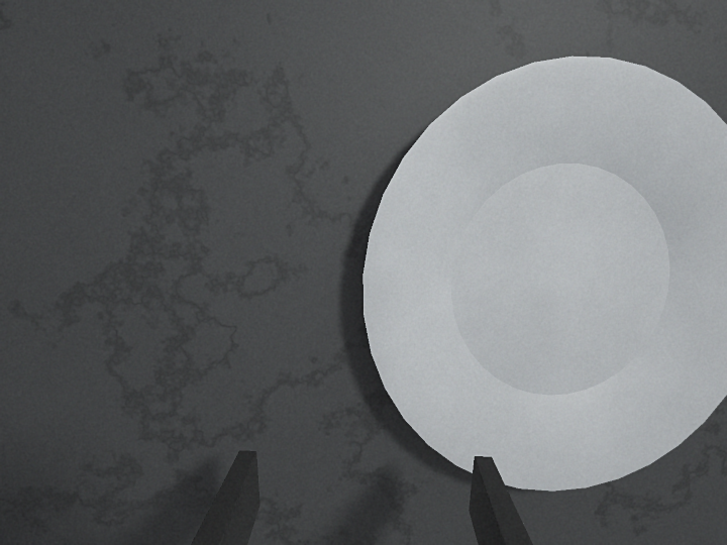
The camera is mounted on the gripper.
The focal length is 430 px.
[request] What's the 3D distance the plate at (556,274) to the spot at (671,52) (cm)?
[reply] 10.9 cm
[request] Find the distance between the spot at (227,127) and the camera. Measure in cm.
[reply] 16.7 cm
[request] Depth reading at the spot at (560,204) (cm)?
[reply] 18.4 cm
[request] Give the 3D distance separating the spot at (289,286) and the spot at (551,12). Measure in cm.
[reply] 15.8 cm
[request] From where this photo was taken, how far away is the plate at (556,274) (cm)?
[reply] 18.8 cm
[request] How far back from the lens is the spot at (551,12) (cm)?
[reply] 17.8 cm
